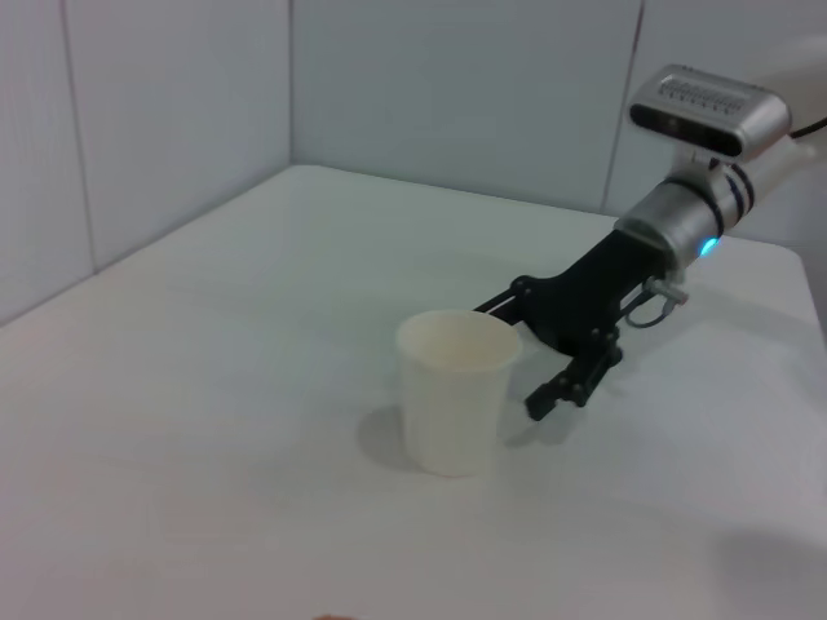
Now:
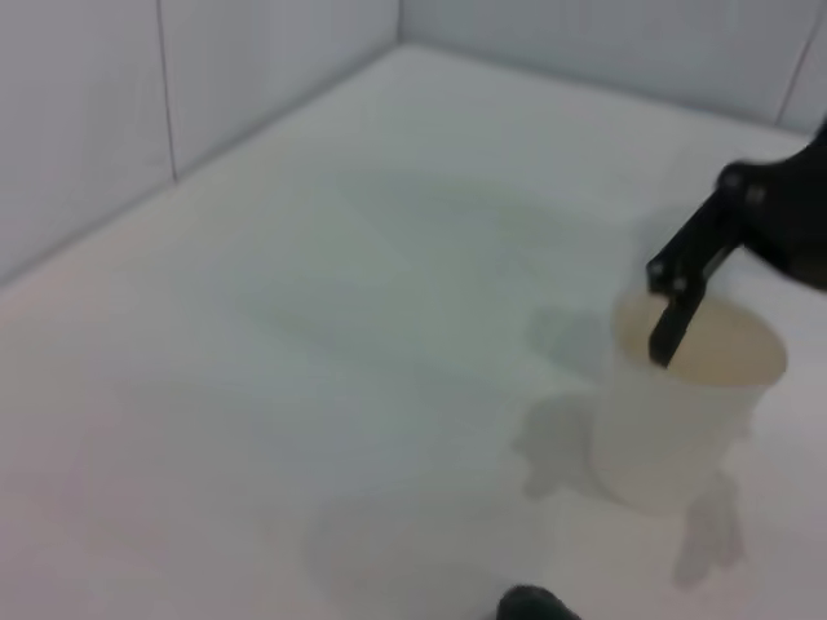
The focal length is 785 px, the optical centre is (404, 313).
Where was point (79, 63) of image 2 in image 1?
[14, 180]
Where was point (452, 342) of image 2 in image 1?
[322, 380]
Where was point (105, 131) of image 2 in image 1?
[35, 233]
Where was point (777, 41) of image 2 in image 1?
[590, 148]
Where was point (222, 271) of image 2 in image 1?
[134, 339]
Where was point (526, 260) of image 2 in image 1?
[387, 319]
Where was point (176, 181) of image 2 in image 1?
[95, 275]
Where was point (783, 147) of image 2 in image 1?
[605, 230]
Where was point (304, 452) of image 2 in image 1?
[197, 460]
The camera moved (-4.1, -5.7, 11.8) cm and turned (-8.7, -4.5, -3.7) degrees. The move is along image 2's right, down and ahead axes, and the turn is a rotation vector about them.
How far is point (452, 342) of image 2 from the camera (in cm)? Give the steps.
Same point in image 1: (322, 380)
Lens distortion: small
With the camera's turn undone = (322, 380) rotated by (8.7, 4.5, 3.7) degrees = (384, 257)
Shift in y = 257 - 342 = -85 px
Pixels from centre = 257 - 313 = -56 px
Depth = (focal length × move down - pixels from centre × move ahead) / shift = (785 × (-5.7) - (-56) × 11.8) / (-85) = (-4474.5 - (-660.8)) / (-85) = -3813.7 / (-85) = 44.9 cm
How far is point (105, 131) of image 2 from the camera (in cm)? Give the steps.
Same point in image 1: (35, 233)
Lens distortion: small
With the camera's turn undone = (35, 233) rotated by (8.7, 4.5, 3.7) degrees = (108, 93)
Shift in y = 93 - 131 = -38 px
Pixels from centre = 93 - 313 = -220 px
Depth = (focal length × move down - pixels from centre × move ahead) / shift = (785 × (-5.7) - (-220) × 11.8) / (-38) = (-4474.5 - (-2596)) / (-38) = -1878.5 / (-38) = 49.4 cm
